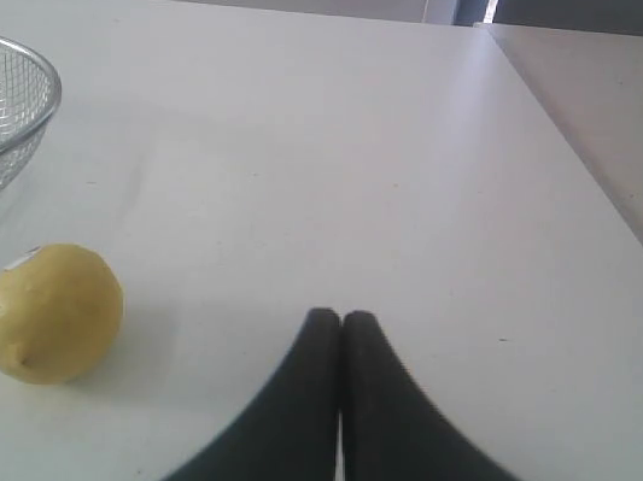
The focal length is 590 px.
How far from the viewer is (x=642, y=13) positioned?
0.96m

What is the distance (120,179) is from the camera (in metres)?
0.41

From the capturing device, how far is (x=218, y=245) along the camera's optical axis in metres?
0.36

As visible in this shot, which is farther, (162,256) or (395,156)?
(395,156)

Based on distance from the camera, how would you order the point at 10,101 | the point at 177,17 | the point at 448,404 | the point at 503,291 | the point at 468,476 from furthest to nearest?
the point at 177,17
the point at 10,101
the point at 503,291
the point at 448,404
the point at 468,476

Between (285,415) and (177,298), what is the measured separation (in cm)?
25.8

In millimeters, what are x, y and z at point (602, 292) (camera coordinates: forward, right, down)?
(356, 168, 31)

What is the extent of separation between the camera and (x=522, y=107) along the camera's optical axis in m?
0.54

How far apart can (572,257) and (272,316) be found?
19.7 centimetres

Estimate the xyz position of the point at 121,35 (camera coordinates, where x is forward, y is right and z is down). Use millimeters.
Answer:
(588, -199, -204)

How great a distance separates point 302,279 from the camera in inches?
13.67

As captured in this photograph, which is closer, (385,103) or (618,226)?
(618,226)

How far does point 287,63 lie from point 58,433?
0.40 metres

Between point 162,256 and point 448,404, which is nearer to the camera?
point 448,404

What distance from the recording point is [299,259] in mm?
359

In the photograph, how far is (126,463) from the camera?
10.22 inches

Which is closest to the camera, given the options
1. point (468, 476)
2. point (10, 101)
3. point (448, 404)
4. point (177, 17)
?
point (468, 476)

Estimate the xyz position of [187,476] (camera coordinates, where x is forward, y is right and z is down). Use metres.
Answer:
(0.069, -0.015, 0.026)

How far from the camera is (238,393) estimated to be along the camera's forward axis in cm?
28.8

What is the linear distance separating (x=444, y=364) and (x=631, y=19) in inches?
35.64

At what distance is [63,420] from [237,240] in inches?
5.40

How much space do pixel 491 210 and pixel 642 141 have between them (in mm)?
207

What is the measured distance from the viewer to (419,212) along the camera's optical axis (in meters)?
0.40
